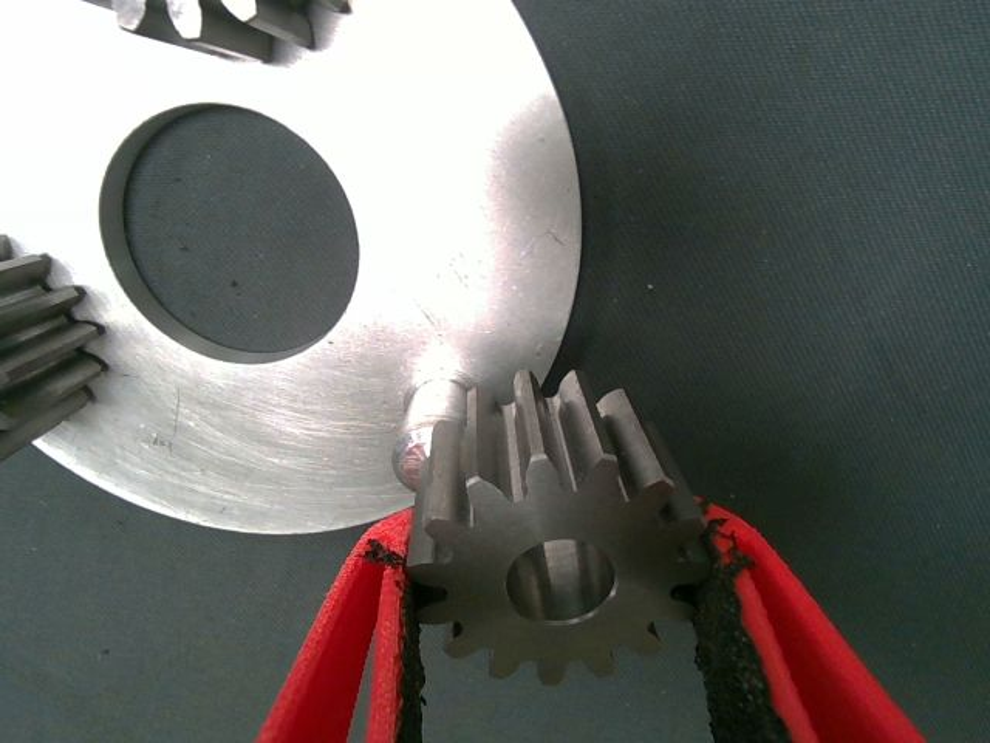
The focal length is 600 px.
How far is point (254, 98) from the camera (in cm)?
10.6
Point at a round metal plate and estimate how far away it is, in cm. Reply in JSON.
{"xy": [427, 107], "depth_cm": 10.7}
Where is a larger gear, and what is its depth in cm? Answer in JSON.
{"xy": [599, 517], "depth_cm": 7.6}
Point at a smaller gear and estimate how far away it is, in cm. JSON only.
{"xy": [47, 372], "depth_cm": 11.2}
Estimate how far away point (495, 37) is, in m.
0.103
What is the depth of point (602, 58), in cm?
11.1
